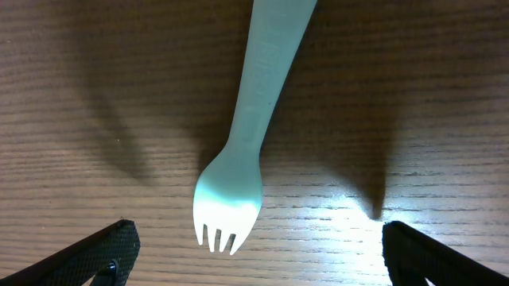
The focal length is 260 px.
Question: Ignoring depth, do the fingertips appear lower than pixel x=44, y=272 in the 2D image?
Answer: no

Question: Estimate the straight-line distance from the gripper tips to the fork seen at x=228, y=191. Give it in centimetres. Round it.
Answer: 2cm

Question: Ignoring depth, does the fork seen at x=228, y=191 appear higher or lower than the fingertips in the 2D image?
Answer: higher

